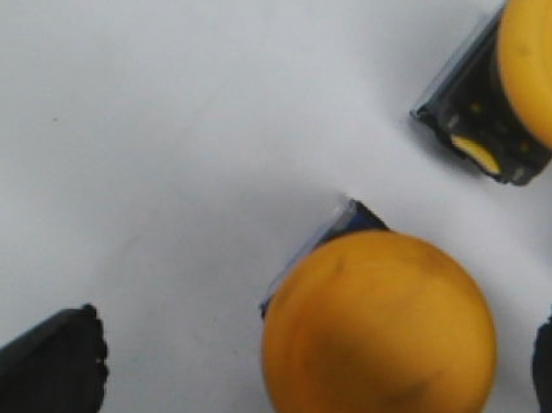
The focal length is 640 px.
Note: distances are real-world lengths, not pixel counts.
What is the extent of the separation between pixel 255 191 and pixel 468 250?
0.061 meters

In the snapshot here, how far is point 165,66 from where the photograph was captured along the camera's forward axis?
0.174m

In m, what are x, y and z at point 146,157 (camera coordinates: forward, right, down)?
(0.174, -0.035, -0.013)

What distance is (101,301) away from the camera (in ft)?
0.576

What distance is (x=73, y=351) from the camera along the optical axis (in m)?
0.099

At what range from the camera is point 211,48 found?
17.3cm

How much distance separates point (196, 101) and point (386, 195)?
5.7 cm

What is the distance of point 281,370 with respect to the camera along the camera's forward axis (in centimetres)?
10.2

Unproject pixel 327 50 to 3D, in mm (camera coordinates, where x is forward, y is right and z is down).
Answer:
(172, 14, -43)

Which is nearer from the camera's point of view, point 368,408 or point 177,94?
point 368,408

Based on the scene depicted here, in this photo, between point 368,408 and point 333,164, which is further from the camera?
point 333,164

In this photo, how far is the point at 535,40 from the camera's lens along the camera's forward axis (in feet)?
0.320

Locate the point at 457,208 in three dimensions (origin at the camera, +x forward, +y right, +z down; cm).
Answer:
(17.3, 5.0, 0.1)

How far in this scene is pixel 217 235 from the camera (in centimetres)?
17.4

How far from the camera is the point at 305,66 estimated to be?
0.173 metres

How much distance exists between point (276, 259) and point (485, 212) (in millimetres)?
59

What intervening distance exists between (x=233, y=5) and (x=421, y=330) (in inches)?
4.30

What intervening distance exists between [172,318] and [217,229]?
0.089 feet

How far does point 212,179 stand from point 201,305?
0.034 metres

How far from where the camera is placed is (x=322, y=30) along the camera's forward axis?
0.172 m

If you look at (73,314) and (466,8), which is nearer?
(73,314)
